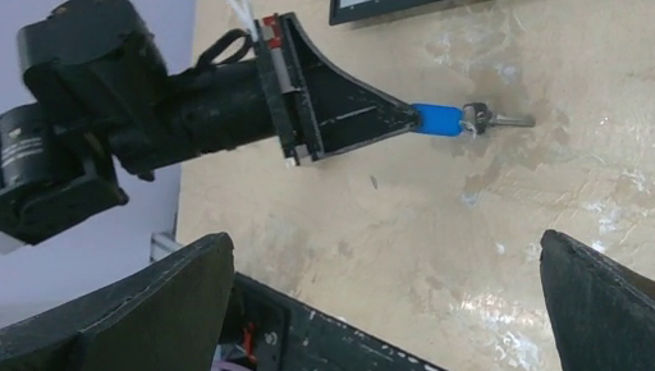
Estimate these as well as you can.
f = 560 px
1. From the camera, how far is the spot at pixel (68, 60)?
~30.5 cm.
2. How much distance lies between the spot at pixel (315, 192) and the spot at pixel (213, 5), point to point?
~37.1 cm.
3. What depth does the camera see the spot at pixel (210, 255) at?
~13.4 cm.
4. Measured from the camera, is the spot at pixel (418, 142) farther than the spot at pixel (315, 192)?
No.
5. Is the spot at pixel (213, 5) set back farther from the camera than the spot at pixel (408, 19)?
Yes.
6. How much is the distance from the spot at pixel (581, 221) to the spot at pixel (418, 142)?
~16.3 cm.
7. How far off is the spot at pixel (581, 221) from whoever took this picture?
~35.6 cm.
